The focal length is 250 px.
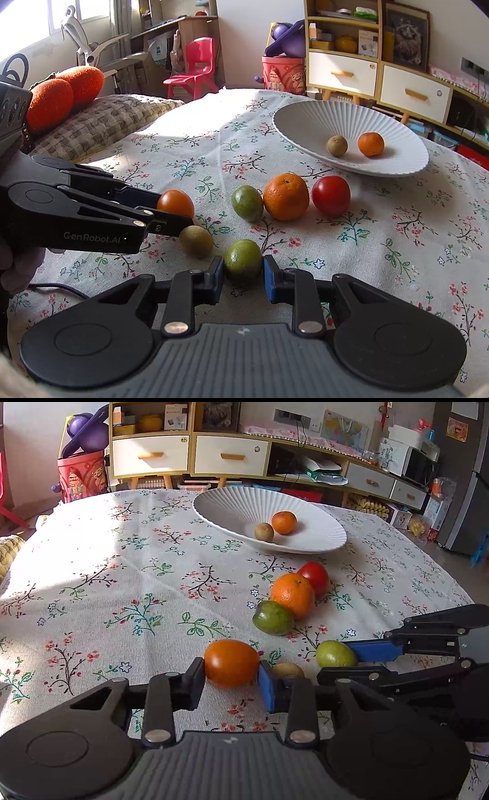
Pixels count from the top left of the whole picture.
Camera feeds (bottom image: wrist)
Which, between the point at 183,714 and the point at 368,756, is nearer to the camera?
the point at 368,756

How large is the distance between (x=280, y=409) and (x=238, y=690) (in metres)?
1.58

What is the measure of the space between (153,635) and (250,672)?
88 millimetres

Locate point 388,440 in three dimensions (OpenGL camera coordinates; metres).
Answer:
(1.098, 1.198, -1.311)

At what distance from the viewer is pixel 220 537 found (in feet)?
1.04

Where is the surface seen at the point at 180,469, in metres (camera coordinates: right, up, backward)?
(-0.300, 0.635, -1.030)

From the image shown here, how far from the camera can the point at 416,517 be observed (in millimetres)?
1611

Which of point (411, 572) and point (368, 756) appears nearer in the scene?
point (368, 756)

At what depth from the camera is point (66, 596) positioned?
0.19 m

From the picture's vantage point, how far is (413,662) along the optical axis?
19.9 cm

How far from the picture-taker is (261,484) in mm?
1264

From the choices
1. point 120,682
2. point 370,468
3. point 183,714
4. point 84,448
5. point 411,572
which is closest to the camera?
point 120,682

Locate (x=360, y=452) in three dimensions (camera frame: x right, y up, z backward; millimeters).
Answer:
(868, 1098, -1422)

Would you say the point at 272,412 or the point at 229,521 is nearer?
the point at 229,521

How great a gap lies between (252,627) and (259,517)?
0.711 ft

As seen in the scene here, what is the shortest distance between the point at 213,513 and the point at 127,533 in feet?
0.40

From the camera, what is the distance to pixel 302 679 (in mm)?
99

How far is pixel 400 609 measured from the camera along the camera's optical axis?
0.27m

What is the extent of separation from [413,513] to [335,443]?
982 mm

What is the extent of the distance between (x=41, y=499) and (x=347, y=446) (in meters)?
2.07

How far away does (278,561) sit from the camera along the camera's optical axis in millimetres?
293

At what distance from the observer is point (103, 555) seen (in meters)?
0.25

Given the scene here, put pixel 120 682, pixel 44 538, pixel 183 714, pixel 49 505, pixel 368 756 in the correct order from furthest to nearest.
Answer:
1. pixel 49 505
2. pixel 44 538
3. pixel 183 714
4. pixel 120 682
5. pixel 368 756
